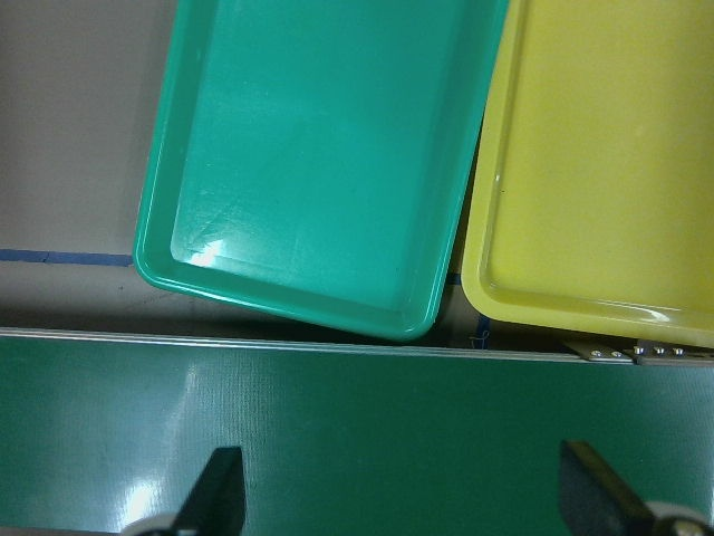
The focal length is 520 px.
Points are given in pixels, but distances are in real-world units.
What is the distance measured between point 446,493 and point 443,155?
0.258 m

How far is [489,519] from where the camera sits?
381mm

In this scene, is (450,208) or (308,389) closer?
(308,389)

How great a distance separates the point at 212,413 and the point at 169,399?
34 millimetres

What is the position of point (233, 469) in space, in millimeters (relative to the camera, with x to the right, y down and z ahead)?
(-33, 52, 135)

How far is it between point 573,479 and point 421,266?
0.980 feet

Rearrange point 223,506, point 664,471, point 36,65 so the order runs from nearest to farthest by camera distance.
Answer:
1. point 223,506
2. point 664,471
3. point 36,65

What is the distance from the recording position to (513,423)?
1.234ft

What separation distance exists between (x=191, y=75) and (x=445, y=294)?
0.276 metres

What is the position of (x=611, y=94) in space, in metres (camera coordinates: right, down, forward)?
(0.205, -0.141, 0.420)

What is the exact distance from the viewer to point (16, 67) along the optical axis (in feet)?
1.439

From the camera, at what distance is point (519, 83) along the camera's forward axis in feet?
1.379

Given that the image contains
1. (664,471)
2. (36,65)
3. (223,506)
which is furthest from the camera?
(36,65)

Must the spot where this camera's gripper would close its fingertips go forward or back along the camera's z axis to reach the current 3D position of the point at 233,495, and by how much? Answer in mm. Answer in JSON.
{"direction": "back", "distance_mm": 25}

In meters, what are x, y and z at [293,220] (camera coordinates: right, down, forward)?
(-0.055, -0.040, 0.436)

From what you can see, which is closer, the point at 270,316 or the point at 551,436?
the point at 551,436

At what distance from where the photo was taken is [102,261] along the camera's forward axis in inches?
17.65

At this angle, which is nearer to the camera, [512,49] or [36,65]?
[512,49]

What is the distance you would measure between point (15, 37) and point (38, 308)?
0.763 feet

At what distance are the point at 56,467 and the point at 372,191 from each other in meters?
0.322

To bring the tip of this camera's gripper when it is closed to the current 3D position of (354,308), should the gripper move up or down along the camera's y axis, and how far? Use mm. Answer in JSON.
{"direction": "up", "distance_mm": 24}

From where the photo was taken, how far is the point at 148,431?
1.256ft

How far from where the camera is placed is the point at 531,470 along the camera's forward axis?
37.8 centimetres

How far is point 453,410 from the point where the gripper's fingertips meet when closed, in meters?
0.228

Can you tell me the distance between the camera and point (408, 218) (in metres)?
0.432

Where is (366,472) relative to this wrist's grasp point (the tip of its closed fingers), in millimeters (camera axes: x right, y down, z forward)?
(-7, 93, 221)

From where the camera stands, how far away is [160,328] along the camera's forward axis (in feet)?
1.480
